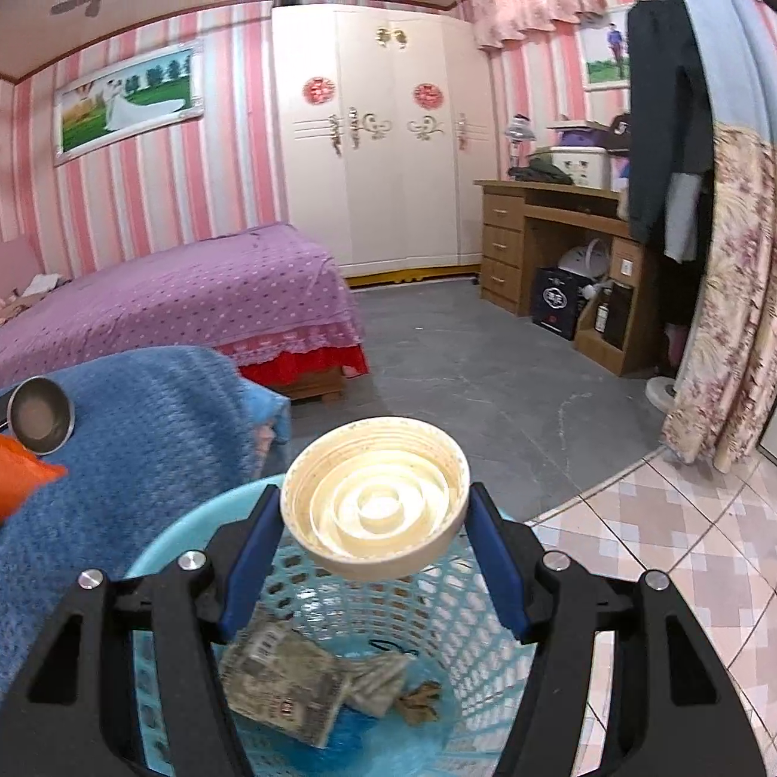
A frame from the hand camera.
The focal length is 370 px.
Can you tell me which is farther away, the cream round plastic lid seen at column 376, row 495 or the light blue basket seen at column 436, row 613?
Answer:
The light blue basket
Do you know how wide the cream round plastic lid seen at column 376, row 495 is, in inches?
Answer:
2.3 in
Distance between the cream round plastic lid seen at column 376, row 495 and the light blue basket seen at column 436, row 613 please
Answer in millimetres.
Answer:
217 mm
